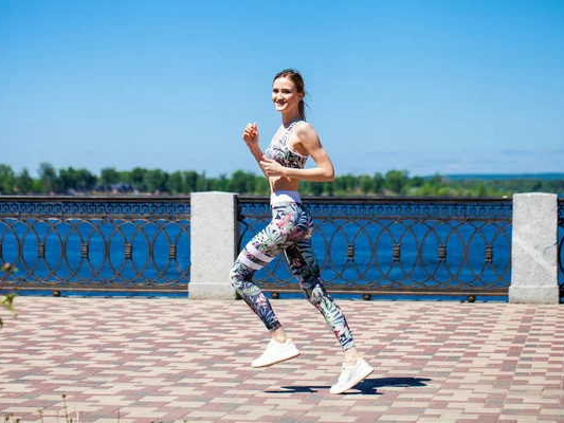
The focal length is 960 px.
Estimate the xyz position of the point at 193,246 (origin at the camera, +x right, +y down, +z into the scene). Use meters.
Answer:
(-1.09, 0.43, 11.70)

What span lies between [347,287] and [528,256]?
7.12 feet

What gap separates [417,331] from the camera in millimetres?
9110

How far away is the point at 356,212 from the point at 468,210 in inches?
54.8

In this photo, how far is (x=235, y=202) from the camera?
1174cm

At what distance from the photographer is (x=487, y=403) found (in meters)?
5.89

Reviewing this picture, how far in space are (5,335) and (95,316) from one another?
1569mm

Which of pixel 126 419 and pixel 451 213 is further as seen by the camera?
pixel 451 213

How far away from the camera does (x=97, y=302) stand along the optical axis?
1160cm

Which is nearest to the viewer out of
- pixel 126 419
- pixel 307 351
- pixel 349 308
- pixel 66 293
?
pixel 126 419

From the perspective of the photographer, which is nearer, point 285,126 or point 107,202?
point 285,126

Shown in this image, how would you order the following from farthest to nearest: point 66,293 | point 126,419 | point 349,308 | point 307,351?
point 66,293
point 349,308
point 307,351
point 126,419

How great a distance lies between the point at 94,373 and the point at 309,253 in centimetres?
190

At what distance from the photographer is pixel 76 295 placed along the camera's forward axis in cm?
1259

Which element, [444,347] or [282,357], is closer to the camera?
[282,357]

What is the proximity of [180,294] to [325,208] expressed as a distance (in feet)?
8.73

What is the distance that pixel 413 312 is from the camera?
34.9 ft

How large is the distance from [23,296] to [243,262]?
6807 mm

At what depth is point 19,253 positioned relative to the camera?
41.8 ft

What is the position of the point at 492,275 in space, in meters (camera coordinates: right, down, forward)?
(11.28, 3.43, 51.32)

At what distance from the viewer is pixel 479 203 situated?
11.6 m

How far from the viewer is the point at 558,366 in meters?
7.18

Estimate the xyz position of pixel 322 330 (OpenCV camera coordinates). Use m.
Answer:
(0.39, 1.14, 9.17)
